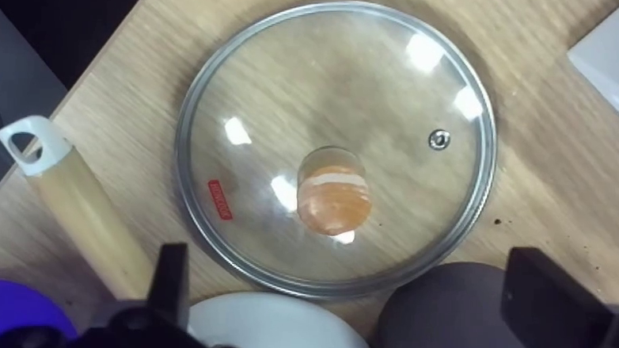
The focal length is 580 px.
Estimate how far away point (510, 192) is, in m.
0.331
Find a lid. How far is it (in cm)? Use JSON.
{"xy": [335, 135], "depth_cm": 32.8}
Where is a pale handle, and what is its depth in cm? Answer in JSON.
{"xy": [64, 181], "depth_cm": 25.3}
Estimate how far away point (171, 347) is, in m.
0.106
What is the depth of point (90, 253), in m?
0.273
